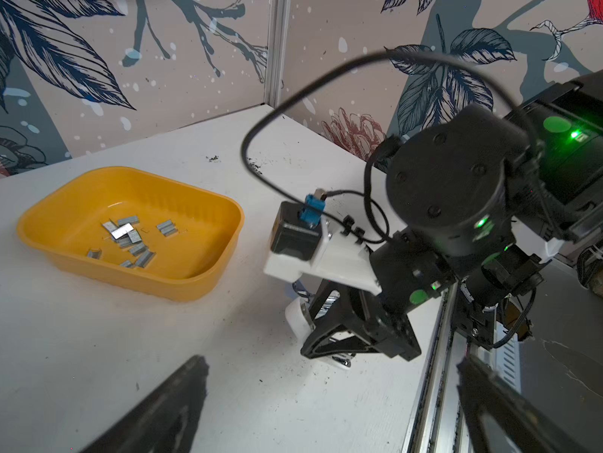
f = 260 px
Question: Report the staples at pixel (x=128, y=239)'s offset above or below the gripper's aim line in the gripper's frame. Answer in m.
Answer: 0.111 m down

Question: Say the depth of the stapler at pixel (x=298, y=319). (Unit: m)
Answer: 0.247 m

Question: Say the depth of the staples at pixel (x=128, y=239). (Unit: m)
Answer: 0.390 m

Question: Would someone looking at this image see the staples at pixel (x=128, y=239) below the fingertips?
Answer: no

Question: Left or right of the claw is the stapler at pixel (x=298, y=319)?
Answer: left

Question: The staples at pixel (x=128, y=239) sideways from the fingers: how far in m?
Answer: 0.307 m left

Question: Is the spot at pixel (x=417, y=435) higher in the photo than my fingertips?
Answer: no

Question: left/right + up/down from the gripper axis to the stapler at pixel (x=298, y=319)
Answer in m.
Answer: 0.030 m left, 0.103 m down

